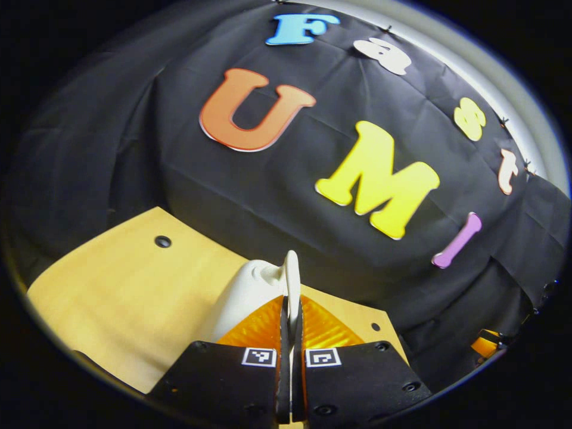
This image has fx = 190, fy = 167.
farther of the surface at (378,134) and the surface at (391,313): surface at (391,313)
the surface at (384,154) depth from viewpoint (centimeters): 43.8
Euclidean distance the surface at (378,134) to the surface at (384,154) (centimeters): 6.2
